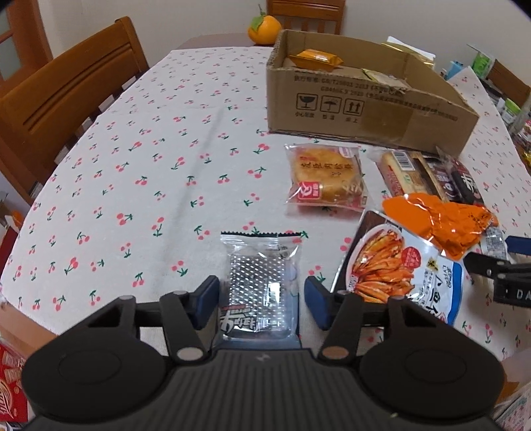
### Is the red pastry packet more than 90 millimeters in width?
no

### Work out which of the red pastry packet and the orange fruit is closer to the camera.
the red pastry packet

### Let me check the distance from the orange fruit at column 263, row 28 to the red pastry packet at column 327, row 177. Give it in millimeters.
462 millimeters

